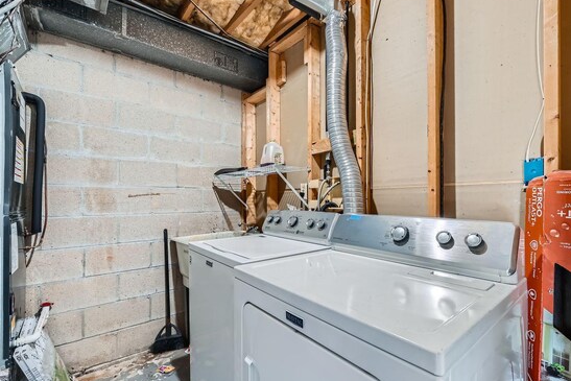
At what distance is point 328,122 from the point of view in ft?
5.59

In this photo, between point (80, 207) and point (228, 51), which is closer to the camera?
point (80, 207)

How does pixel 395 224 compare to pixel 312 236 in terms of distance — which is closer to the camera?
pixel 395 224

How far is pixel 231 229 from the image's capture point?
263 cm

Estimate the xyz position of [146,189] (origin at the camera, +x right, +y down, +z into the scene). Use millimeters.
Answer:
(-1069, -3, 2219)

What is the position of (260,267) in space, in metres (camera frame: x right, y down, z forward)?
(-0.09, 0.28, 1.01)

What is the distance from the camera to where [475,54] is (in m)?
1.27

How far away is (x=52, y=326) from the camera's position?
188 cm

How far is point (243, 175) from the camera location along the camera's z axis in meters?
2.51

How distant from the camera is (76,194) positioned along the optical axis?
197 cm

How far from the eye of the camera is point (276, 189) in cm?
248

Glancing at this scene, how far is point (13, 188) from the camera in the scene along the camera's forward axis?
55.4 inches

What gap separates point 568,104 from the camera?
1.01m

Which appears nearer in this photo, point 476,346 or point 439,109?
point 476,346

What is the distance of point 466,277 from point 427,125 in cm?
81

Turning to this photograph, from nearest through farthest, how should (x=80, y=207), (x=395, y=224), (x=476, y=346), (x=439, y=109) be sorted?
(x=476, y=346), (x=395, y=224), (x=439, y=109), (x=80, y=207)

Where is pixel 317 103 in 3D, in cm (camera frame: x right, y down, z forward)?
(24, -63, 205)

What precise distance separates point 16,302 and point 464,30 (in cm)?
283

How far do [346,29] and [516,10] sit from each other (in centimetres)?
99

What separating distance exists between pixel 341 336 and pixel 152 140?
7.01ft

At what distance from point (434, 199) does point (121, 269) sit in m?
2.16

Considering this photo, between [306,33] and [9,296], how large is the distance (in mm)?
2281

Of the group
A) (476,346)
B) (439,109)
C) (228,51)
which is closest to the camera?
(476,346)
